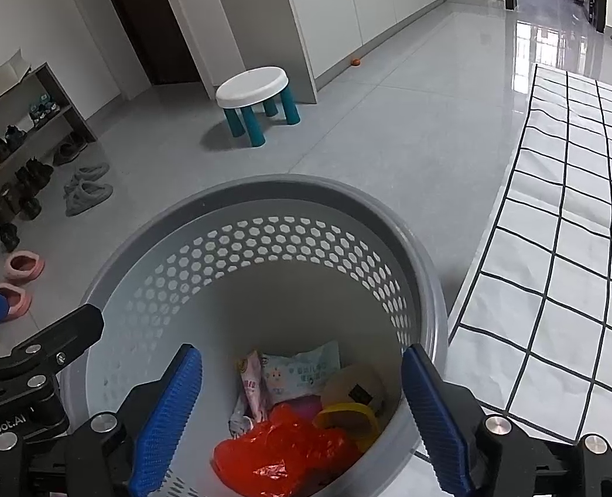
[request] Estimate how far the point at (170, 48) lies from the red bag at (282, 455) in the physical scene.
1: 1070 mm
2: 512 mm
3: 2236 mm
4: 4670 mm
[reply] 3: 2236 mm
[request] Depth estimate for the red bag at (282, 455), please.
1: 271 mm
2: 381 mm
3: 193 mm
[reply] 1: 271 mm
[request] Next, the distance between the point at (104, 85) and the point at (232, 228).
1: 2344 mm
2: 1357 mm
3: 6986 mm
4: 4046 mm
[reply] 1: 2344 mm
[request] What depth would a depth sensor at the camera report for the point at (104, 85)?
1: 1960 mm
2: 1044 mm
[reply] 1: 1960 mm
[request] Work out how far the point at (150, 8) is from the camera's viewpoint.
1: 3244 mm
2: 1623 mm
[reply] 2: 1623 mm
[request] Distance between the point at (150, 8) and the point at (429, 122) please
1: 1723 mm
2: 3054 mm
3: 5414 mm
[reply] 1: 1723 mm
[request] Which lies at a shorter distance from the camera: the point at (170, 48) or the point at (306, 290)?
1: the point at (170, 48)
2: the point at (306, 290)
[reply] 2: the point at (306, 290)
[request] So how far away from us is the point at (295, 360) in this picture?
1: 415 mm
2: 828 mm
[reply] 1: 415 mm
